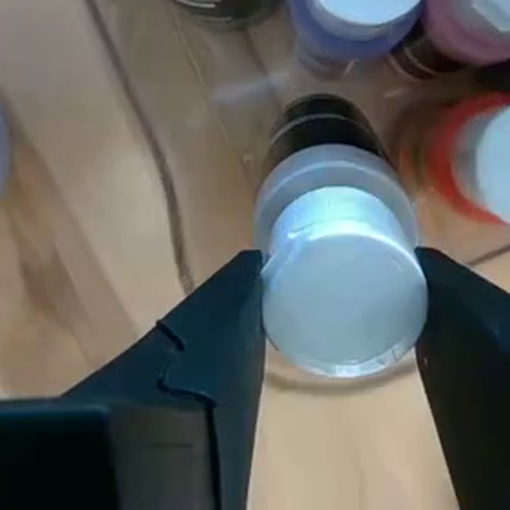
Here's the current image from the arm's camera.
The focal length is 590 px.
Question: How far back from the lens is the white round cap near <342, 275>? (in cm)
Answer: Close to 9.1 cm.

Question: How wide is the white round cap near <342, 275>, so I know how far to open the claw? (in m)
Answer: About 0.025 m, judging by the image.

